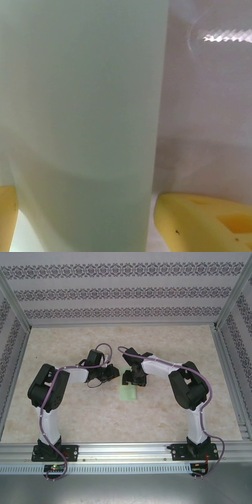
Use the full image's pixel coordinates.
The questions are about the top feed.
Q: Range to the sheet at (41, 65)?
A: 7 cm.
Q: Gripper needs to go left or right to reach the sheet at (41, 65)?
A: Left.
